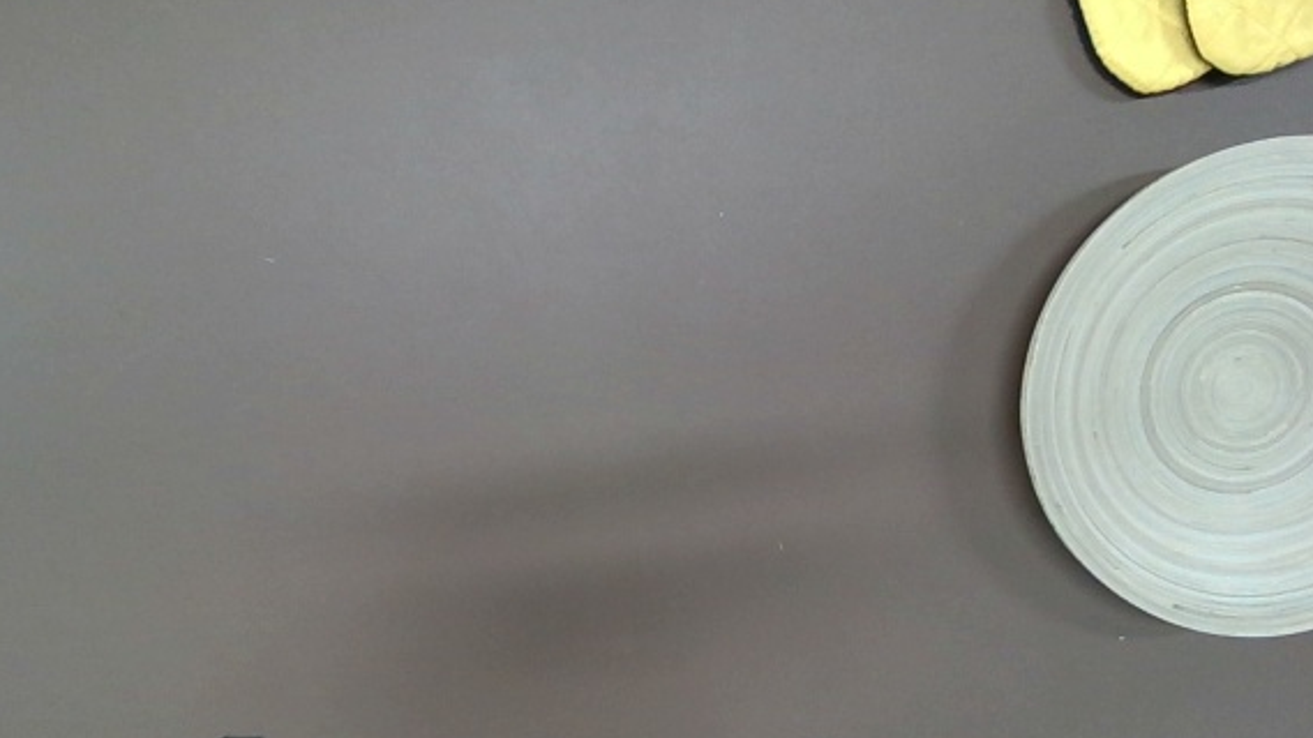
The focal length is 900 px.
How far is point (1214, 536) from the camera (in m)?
0.551
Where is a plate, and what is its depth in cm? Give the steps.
Pixel: (1171, 400)
Edges: (1171, 174), (1171, 621)
Size in the image = 621 - 174 = 447 px
Actual size ~ 27.0 cm
Depth = focal length * actual size / size in the image = 900 * 27.0 / 447 = 54.4 cm
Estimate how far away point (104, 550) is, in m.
0.580
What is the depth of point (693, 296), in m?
0.549
